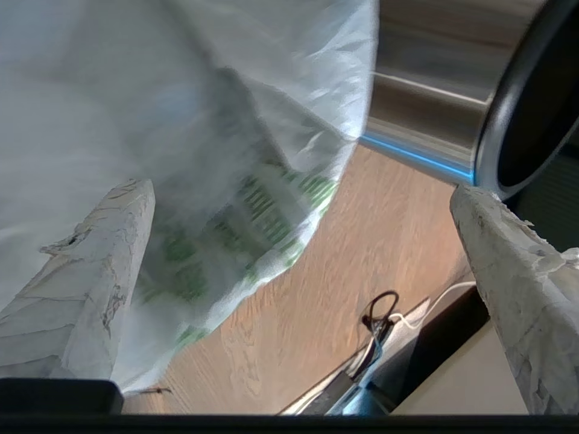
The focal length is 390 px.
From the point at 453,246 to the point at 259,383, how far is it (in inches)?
31.05

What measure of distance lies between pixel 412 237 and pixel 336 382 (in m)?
0.52

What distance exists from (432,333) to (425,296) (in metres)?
0.32

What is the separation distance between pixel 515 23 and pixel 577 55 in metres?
0.15

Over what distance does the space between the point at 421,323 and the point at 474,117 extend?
4.346 ft

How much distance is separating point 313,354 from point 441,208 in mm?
529

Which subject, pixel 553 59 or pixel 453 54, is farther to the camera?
pixel 553 59

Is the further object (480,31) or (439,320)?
(439,320)

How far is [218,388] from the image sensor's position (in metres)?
0.82

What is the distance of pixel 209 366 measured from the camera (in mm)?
758

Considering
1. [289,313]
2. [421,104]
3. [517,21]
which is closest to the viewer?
[517,21]

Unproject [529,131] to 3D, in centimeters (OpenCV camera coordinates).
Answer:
(23.5, -8.4, 38.9)

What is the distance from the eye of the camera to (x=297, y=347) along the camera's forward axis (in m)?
0.95

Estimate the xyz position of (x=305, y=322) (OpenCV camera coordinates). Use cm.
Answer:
(3.7, 24.7, 91.9)

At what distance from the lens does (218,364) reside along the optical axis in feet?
2.55

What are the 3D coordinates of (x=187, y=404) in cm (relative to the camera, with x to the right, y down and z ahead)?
(-20.4, 37.2, 76.6)

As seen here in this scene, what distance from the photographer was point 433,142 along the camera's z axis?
33.9cm

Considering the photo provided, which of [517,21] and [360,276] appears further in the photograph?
[360,276]

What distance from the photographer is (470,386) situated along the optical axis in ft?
4.25

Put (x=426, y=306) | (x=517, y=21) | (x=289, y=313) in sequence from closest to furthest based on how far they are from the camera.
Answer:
(x=517, y=21), (x=289, y=313), (x=426, y=306)

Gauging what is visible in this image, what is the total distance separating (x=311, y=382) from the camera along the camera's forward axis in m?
1.11

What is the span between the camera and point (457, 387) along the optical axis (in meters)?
1.30

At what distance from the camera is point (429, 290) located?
1370 millimetres
